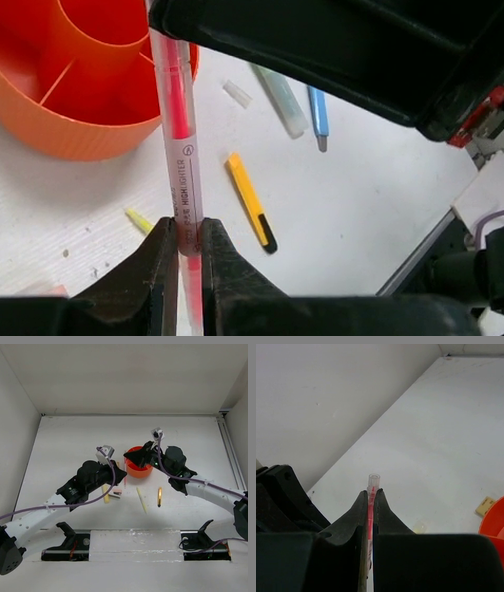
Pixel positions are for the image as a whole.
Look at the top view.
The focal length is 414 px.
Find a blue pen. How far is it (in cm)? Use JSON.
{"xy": [319, 117], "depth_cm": 47.8}
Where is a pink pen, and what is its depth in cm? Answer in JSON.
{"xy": [174, 133], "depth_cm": 12.5}
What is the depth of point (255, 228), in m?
0.40
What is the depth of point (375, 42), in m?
0.11
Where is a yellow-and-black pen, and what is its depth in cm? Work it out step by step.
Position in the image: (251, 201)
Opposite edges: (230, 155), (272, 253)
Span in pixels = √((272 − 230)² + (253 − 155)²) = 107 px
Real span ≈ 10.2 cm
Distance from the camera = focal length × real span ÷ span in pixels = 414 × 10.2 ÷ 107 = 39.5 cm
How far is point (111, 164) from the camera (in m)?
0.35
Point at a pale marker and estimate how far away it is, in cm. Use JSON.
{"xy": [279, 101], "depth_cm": 45.5}
